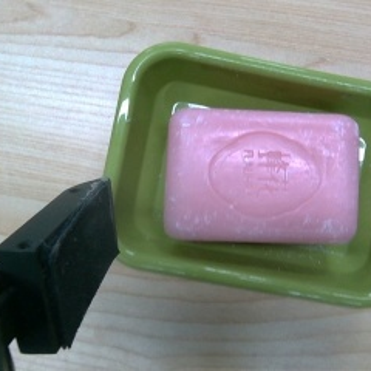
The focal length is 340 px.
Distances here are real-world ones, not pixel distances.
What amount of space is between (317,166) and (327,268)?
0.168ft

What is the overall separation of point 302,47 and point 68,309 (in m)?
0.155

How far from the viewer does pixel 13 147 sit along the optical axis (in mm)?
179

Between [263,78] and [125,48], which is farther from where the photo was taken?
[125,48]

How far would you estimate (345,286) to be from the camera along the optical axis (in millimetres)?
126

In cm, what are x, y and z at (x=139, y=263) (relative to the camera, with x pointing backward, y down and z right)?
(-13.3, 3.0, -1.7)

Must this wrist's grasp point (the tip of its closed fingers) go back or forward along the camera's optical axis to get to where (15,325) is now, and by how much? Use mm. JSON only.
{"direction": "back", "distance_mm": 42}

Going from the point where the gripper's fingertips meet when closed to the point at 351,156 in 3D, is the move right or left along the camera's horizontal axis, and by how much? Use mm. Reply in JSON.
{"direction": "right", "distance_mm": 38}

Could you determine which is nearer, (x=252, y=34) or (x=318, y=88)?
(x=318, y=88)

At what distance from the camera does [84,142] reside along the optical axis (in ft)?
0.570

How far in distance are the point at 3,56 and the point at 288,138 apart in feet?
0.489

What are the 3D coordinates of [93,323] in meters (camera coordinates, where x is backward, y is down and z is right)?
(-0.171, 0.068, -0.044)

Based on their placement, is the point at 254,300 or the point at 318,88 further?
the point at 254,300

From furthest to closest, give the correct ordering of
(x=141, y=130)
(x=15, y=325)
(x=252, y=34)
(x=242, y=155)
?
(x=252, y=34) > (x=141, y=130) > (x=242, y=155) > (x=15, y=325)

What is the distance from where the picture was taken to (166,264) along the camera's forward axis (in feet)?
0.432

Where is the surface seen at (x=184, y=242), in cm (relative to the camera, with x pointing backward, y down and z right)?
(-14.4, 2.4, 0.0)

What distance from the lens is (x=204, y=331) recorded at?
0.164 m

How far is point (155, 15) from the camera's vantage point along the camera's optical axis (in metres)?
0.171

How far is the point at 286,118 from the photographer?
12.3cm

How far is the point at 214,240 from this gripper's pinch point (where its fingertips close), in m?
0.026

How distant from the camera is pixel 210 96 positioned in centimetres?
15.0

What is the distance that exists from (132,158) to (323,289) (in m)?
0.092

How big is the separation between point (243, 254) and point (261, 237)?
22 millimetres

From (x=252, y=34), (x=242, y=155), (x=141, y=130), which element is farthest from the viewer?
(x=252, y=34)

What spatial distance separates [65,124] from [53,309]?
125 millimetres

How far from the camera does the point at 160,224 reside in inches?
5.84

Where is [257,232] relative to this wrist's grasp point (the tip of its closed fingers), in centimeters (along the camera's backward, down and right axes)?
(-1.2, 1.1, 0.2)
